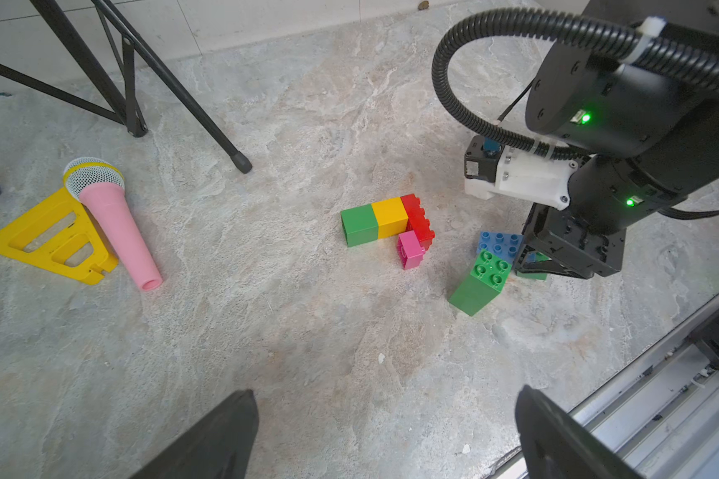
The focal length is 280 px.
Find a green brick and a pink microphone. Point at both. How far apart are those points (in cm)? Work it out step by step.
Green brick: at (361, 227), depth ≈ 32.2 cm
Pink microphone: at (93, 178), depth ≈ 31.3 cm
Difference across the image ≈ 30.2 cm
Depth difference = 32.2 - 31.3 = 0.9 cm
Total distance = √(difference across the image² + depth difference²) = √(30.2² + 0.9²) = 30.2 cm
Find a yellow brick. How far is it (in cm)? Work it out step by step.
Pixel: (388, 210)
Edges: (386, 200), (394, 234)
Span in the image = √((394 - 386)² + (234 - 200)²) = 35 px
Actual span ≈ 4.1 cm
Depth = focal length · actual span / span in the image = 280 · 4.1 / 35 = 32.8 cm
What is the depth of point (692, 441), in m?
0.27
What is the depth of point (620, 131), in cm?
15.1
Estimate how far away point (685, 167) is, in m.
0.16
